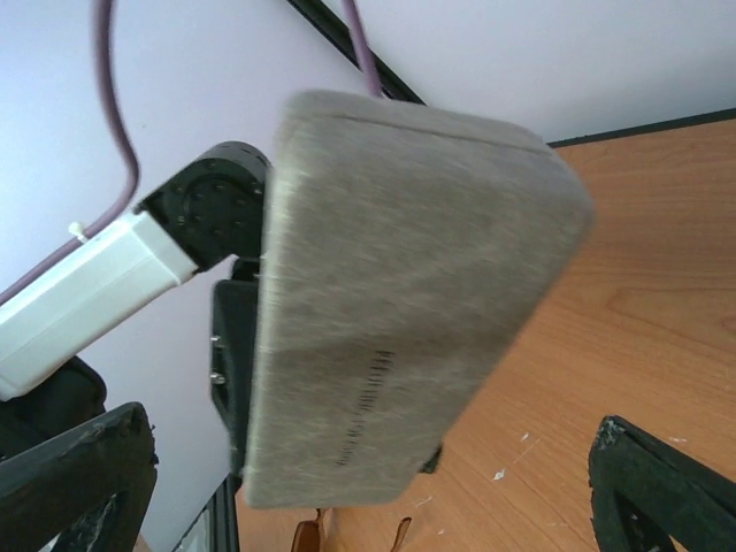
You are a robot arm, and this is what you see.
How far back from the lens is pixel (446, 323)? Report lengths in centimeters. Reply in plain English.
Looking through the camera, pixel (446, 323) is about 11.0 cm away.
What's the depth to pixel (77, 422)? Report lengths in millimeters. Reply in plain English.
The distance from the camera to pixel (77, 422) is 350 mm.
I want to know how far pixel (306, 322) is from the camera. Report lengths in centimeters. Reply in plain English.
Along the camera's viewing axis, pixel (306, 322) is 10.4 cm out.
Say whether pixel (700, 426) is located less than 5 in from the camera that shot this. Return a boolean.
false
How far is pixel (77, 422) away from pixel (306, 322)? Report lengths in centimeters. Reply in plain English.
The real-world distance between pixel (77, 422) and pixel (306, 322) is approximately 34.3 cm.
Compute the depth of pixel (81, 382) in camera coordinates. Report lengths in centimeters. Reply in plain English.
The z-distance from the camera to pixel (81, 382) is 36.9 cm.
